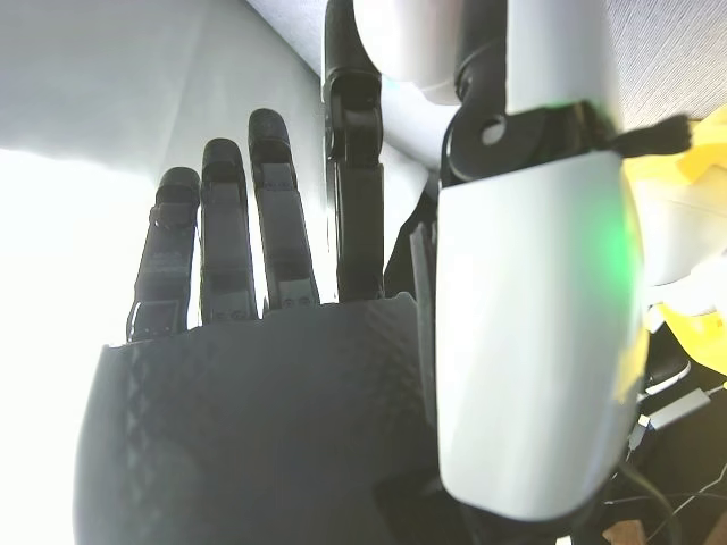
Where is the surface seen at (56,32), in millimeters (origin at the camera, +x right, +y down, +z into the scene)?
(-175, -147, 189)

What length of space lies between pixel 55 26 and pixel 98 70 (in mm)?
28

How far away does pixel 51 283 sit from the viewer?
22.9 centimetres

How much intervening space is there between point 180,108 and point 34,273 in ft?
0.483

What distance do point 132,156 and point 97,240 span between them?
62 mm

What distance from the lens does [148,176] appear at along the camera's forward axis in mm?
251

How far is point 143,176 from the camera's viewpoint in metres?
0.249

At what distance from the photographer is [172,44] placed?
237 mm

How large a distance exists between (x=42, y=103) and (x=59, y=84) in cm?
1.5

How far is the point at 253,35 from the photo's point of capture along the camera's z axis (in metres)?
0.279

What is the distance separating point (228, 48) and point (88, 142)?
0.414ft

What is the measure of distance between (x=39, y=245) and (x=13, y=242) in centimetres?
1.3

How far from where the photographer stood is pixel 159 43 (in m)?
0.231

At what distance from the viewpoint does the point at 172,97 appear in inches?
9.74

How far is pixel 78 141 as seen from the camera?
21.4 centimetres

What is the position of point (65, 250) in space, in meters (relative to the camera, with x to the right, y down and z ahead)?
(-0.197, -0.028, 0.229)

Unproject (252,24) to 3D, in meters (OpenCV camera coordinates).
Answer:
(-0.089, -0.212, 0.276)

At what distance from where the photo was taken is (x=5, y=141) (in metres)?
0.189
